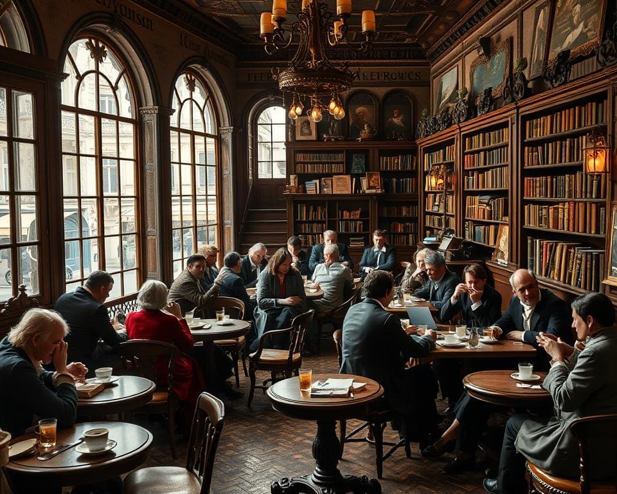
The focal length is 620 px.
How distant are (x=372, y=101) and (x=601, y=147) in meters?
7.56

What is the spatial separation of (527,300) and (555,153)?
224 cm

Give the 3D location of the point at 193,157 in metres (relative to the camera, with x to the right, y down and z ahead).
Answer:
(-1.96, -1.53, 10.52)

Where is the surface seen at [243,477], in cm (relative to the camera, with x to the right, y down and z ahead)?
(-46, 162, 432)

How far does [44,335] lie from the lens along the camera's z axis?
3201mm

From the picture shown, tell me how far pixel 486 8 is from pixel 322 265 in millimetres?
4250

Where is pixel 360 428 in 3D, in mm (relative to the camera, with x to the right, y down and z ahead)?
(409, 1412, 4809)

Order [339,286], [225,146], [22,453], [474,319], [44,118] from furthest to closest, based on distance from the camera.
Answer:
[225,146] → [339,286] → [44,118] → [474,319] → [22,453]

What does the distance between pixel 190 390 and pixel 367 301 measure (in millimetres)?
1705

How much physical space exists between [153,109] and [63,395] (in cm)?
614

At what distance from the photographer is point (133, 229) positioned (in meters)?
8.66

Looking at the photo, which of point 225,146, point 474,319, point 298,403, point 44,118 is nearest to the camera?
point 298,403

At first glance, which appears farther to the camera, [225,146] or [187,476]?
[225,146]

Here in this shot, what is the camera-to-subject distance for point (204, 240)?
36.0 feet

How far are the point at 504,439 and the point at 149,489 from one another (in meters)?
2.13

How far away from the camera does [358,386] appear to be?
3754mm

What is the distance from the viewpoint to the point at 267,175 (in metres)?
12.9

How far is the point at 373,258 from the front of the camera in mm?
10336

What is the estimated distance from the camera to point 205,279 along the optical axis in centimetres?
788

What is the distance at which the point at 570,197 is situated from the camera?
19.4ft

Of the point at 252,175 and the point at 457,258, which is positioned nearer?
the point at 457,258

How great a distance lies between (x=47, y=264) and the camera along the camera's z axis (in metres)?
6.24
